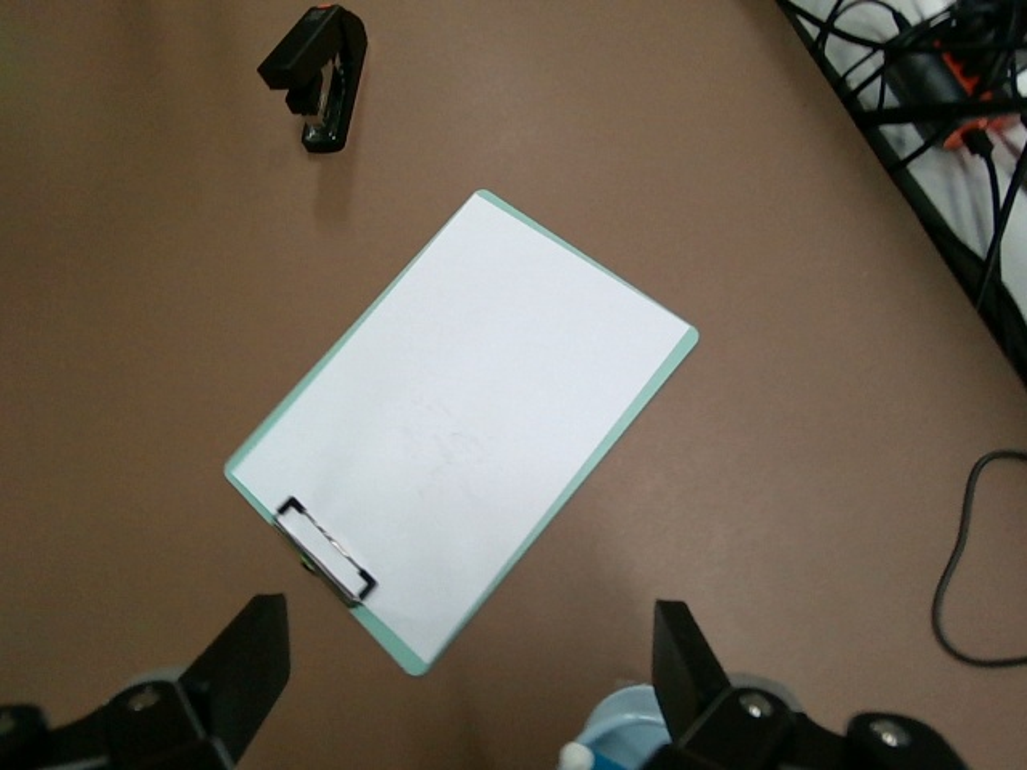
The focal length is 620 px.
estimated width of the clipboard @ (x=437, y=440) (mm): 304
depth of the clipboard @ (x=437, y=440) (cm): 45.6
